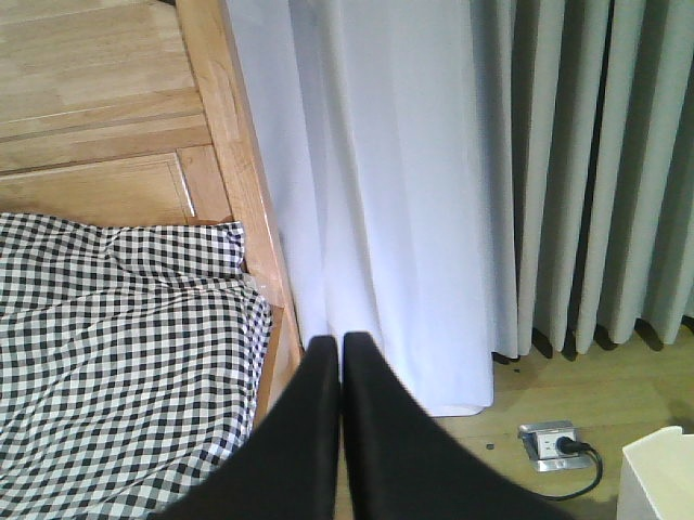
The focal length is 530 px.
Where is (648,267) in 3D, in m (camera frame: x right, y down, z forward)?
(0.730, 0.071, 1.268)

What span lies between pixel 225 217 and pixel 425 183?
38.2 cm

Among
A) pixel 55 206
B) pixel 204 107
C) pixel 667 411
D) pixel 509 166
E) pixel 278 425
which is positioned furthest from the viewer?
pixel 667 411

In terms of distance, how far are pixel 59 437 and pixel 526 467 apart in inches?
35.63

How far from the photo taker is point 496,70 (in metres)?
1.023

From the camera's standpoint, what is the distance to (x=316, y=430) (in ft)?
0.259

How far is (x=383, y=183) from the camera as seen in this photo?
1.007 metres

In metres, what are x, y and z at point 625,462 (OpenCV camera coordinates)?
(0.340, 0.266, 0.639)

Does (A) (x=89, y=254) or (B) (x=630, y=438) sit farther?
(B) (x=630, y=438)

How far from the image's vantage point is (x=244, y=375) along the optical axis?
756 mm

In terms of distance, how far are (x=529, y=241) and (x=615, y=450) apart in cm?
47.3

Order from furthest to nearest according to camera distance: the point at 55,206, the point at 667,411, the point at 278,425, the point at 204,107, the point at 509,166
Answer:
1. the point at 667,411
2. the point at 509,166
3. the point at 55,206
4. the point at 204,107
5. the point at 278,425

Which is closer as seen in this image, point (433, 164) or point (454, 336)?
point (433, 164)

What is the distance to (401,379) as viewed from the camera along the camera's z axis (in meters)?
1.145

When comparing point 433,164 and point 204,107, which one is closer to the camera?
point 204,107

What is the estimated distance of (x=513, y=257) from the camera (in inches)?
47.66

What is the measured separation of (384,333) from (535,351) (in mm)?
539

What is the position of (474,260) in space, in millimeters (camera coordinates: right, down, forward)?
(276, 48, 1075)

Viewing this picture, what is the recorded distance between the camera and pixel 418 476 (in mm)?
66

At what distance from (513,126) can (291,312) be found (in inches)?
23.24

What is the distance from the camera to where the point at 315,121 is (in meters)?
1.016

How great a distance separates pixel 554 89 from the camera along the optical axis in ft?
3.443

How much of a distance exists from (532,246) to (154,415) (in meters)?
0.869
